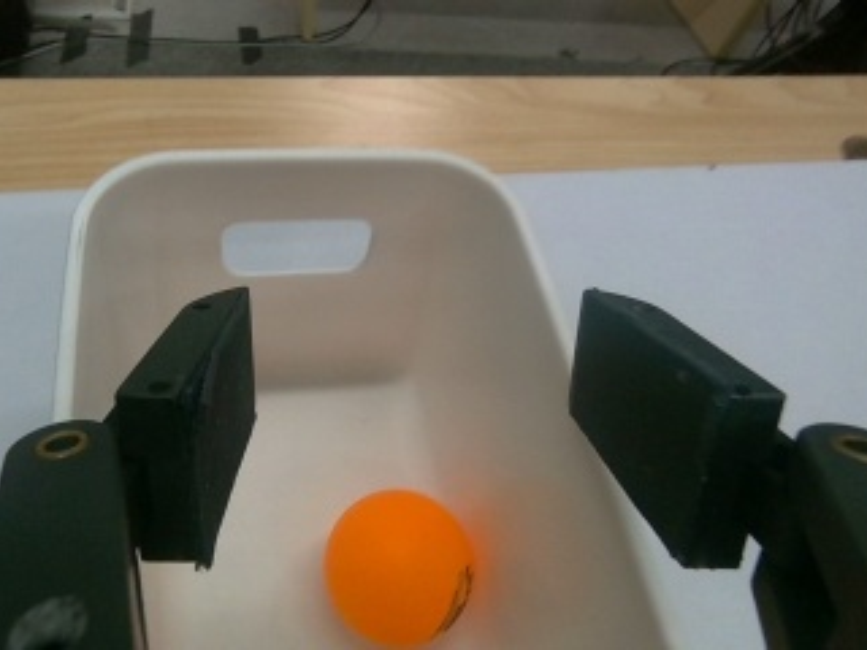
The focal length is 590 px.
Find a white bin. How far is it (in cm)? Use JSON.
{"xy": [413, 356], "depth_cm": 20.1}
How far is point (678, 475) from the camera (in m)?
0.076
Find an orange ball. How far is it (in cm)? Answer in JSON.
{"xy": [396, 561], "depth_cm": 15.6}
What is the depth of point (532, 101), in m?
0.355
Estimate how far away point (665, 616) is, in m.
0.085
